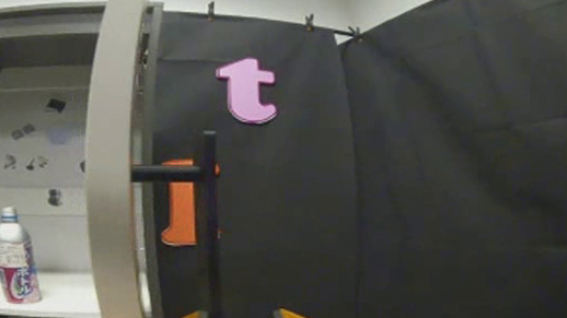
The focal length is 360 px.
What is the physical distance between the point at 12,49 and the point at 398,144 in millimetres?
1167

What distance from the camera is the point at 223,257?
3.409 feet

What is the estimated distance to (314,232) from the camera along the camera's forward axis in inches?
46.57

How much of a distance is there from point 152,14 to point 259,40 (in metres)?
0.823

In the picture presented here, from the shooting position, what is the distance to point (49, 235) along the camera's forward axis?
0.655m

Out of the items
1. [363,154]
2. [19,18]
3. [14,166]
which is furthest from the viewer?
[363,154]

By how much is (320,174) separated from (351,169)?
5.54 inches

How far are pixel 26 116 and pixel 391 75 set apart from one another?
1192mm

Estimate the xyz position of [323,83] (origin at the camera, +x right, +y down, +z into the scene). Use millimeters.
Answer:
(164, -340, 1355)

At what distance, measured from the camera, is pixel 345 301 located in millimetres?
1180

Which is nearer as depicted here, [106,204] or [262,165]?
[106,204]

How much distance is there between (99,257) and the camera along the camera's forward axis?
3.75 inches

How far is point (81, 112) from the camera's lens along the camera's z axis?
72.4 centimetres

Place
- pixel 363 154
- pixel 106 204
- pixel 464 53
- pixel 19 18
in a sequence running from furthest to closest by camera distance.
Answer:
pixel 363 154, pixel 464 53, pixel 19 18, pixel 106 204

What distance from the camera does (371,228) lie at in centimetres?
122.1

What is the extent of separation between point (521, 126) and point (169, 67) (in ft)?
3.826

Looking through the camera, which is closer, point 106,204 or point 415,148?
point 106,204

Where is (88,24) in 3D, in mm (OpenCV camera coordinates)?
(-345, -290, 521)

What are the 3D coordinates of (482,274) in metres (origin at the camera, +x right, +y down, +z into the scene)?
(0.577, 0.353, 0.822)

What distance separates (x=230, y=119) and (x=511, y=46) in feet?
3.149

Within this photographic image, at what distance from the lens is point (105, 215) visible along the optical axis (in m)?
0.096

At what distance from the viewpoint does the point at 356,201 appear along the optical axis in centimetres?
127.8

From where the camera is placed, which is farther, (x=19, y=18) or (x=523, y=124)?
(x=523, y=124)
